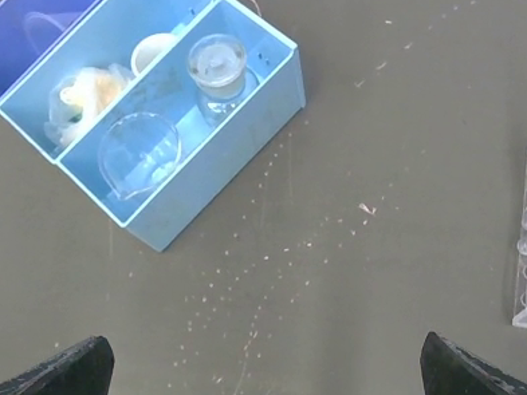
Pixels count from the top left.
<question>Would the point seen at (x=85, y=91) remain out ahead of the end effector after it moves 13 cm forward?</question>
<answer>Yep.</answer>
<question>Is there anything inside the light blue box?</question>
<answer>Yes, several items</answer>
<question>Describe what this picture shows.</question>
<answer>A light blue divided box holding clear containers and a crumpled pale item sits on a brown-grey surface scattered with pale specks, with two dark gripper tips at the bottom edge.</answer>
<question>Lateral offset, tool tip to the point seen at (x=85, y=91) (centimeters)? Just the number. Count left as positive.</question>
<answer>14.6</answer>
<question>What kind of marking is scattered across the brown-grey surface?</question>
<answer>Small pale specks</answer>
